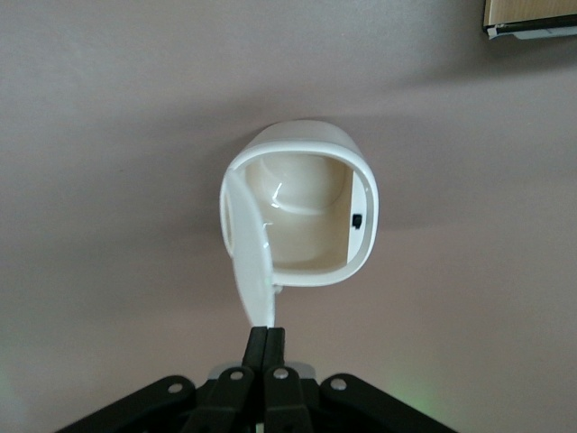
Operator: If I'm looking through this camera, how far away is the trash can at x=306, y=149? No need to be exact. Say it as you would aloud.
Robot: Ten inches.
Operator: depth of the spot at x=65, y=23
No need to be exact. Say it as you would aloud.
Robot: Fourteen inches.
Operator: What distance separates the trash can at x=306, y=149 from the spot at x=92, y=78? No need to be exact. Say it as you would aloud.
Robot: Eleven inches.
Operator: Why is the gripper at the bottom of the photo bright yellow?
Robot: It isn't yellow; the gripper is black.
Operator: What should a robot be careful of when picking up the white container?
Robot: Avoid knocking or bending its open lid.
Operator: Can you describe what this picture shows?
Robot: A black robotic gripper faces a white, rounded container with its lid open, set against a plain greyish surface.
